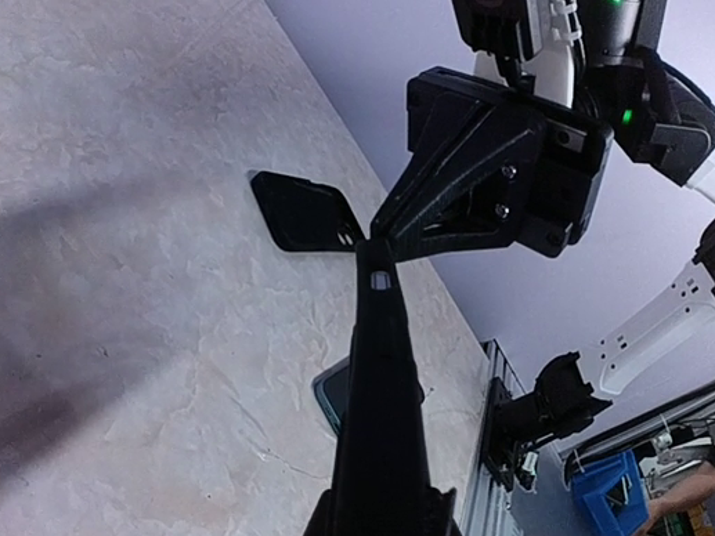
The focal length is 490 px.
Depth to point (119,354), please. 22.2 centimeters.
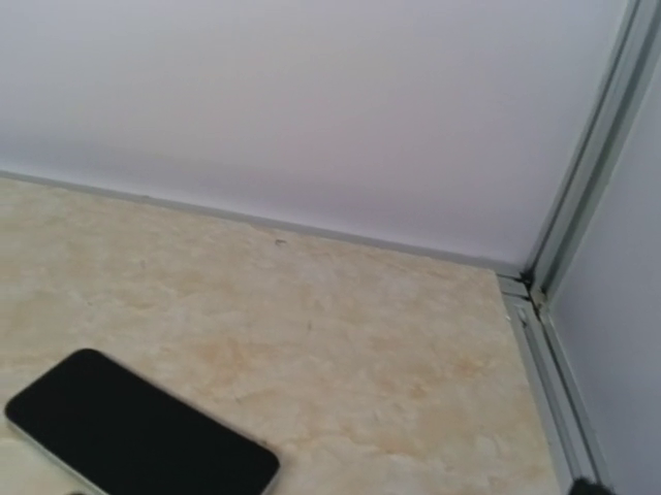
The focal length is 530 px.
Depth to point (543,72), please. 42.1 centimeters.
